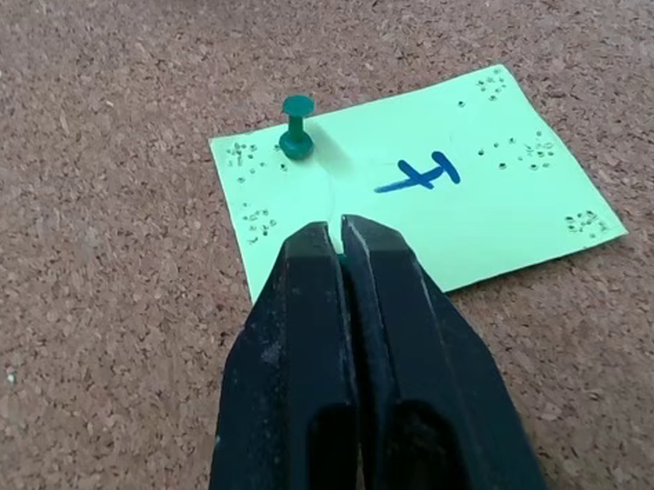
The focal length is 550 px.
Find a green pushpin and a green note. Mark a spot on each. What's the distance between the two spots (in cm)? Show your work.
Green pushpin: at (295, 142), depth: about 12.7 cm
Green note: at (526, 207), depth: about 11.8 cm
Gap in the image plane: about 5.2 cm
Depth gap = 12.7 - 11.8 = 0.9 cm
Distance = sqrt(gap in the image plane^2 + depth gap^2) = sqrt(5.2^2 + 0.9^2) = 5.3 cm
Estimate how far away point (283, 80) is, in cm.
14.1
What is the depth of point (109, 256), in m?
0.12
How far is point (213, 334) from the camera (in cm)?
10.9
